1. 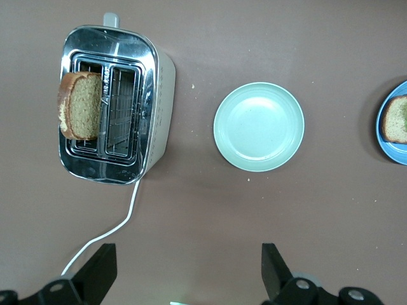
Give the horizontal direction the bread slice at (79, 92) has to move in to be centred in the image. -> right
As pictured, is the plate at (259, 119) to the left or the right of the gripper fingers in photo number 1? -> right
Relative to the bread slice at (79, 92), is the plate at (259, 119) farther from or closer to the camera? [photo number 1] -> farther
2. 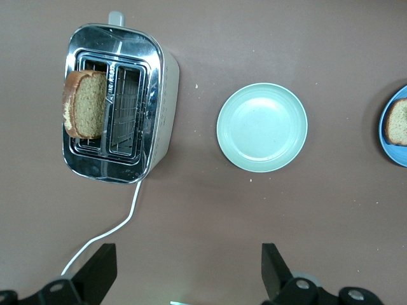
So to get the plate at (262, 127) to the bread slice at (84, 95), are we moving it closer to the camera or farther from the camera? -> closer
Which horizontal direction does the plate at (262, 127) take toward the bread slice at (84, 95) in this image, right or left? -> left
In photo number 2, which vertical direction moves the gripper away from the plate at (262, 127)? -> down
